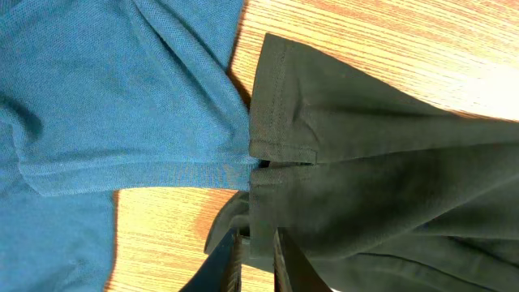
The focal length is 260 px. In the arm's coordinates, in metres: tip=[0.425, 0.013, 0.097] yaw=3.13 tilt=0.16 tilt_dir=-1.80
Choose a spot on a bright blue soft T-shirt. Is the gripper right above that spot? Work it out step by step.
Bright blue soft T-shirt: at (123, 112)
Where the gripper would land: (254, 161)
Offset right in the image ≈ -0.086 m
Offset up in the image ≈ 0.030 m
Image right, in the arm's axes = (cos(yaw), sin(yaw)) = (cos(3.13), sin(3.13)) = (-1.000, 0.012)
Image up, in the arm's axes = (-sin(yaw), cos(yaw)) = (-0.012, -1.000)
Move = offset right · image right + offset up · image up = -0.086 · (-1.000, 0.012) + 0.030 · (-0.012, -1.000) = (0.086, -0.031) m
Goal = tip + move = (0.425, 0.013) + (0.086, -0.031) = (0.511, -0.018) m
Distance to move = √(0.086² + (-0.031)²) = 0.091 m
Lined up (within 0.02 m)? 0.091 ≥ 0.02, so no
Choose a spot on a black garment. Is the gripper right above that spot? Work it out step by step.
Black garment: at (388, 182)
Where the gripper would land: (254, 161)
Offset right in the image ≈ 0.099 m
Offset up in the image ≈ -0.021 m
Image right, in the arm's axes = (cos(yaw), sin(yaw)) = (cos(3.13), sin(3.13)) = (-1.000, 0.012)
Image up, in the arm's axes = (-sin(yaw), cos(yaw)) = (-0.012, -1.000)
Move = offset right · image right + offset up · image up = 0.099 · (-1.000, 0.012) + (-0.021) · (-0.012, -1.000) = (-0.099, 0.022) m
Goal = tip + move = (0.425, 0.013) + (-0.099, 0.022) = (0.326, 0.035) m
Distance to move = √((-0.099)² + 0.022²) = 0.101 m
Lined up (within 0.02 m)? 0.101 ≥ 0.02, so no
